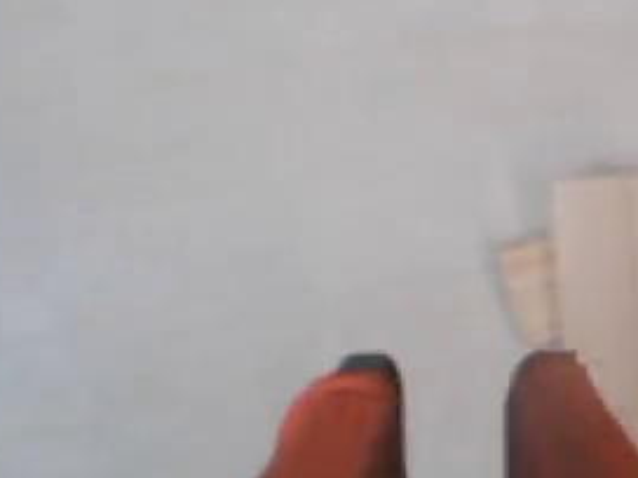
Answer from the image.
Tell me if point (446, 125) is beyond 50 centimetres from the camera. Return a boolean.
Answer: False
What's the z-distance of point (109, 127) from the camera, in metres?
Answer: ~0.221 metres.
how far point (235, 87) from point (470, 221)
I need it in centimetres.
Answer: ~5.2 centimetres.
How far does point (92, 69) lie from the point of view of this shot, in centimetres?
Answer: ~22.1 centimetres.
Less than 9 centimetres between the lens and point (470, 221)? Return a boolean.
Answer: False
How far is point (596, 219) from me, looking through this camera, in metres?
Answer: ~0.215 metres.
